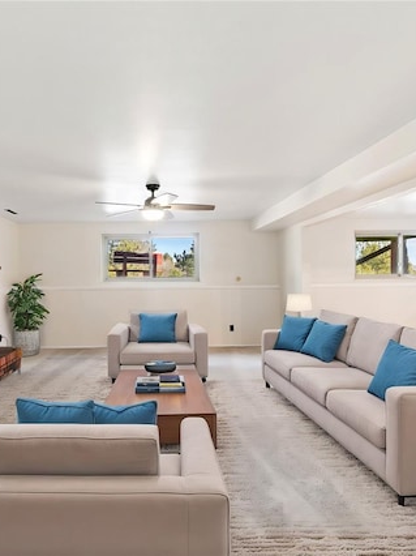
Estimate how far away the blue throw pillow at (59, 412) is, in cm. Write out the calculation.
Endpoints: (15, 410), (93, 410)
Actual size ≈ 32.8 cm
Apparent size = 93 - 15 = 78 px
Focal length ≈ 420 px
Depth = focal length × actual size / apparent size = 420 × 32.8 / 78 = 176.6 cm
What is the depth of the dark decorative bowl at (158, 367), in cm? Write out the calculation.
Endpoints: (144, 367), (176, 367)
Actual size ≈ 31.9 cm
Apparent size = 176 - 144 = 32 px
Depth = focal length × actual size / apparent size = 420 × 31.9 / 32 = 418.7 cm
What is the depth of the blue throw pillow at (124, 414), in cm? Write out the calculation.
Endpoints: (92, 412), (157, 412)
Actual size ≈ 27.9 cm
Apparent size = 157 - 92 = 65 px
Depth = focal length × actual size / apparent size = 420 × 27.9 / 65 = 180.3 cm
